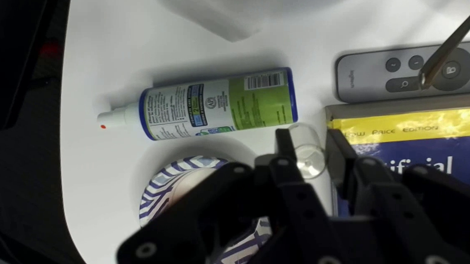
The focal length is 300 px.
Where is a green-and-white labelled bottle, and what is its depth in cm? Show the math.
Position in the image: (217, 102)
Edge pixels: (192, 82), (200, 135)
Size in pixels = sqrt((200 - 192)**2 + (135 - 82)**2) = 54 px
Real size ~ 4.7 cm
Depth = focal length * real size / size in pixels = 300 * 4.7 / 54 = 26.1 cm
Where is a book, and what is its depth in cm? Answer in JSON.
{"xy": [424, 128], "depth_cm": 25.2}
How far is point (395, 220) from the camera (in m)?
0.086
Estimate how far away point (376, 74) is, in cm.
27.8
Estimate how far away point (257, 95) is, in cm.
25.0
